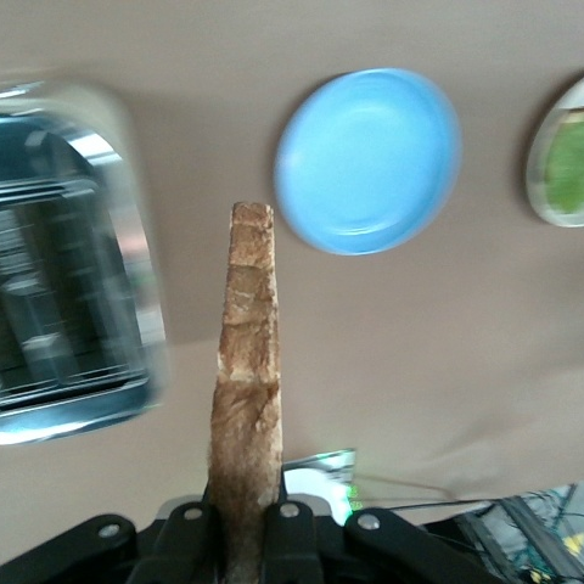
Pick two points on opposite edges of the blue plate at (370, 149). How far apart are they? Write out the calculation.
Real span ≈ 19.5 cm
Edges: (368, 71), (368, 252)
Apparent span = 252 - 71 = 181 px
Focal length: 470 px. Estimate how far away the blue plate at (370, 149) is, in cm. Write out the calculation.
Depth = focal length × real span / apparent span = 470 × 19.5 / 181 = 50.6 cm
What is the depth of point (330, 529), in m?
0.12
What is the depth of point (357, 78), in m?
0.46
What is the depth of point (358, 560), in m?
0.10
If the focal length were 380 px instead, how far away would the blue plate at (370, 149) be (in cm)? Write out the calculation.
Depth = focal length × real span / apparent span = 380 × 19.5 / 181 = 40.9 cm
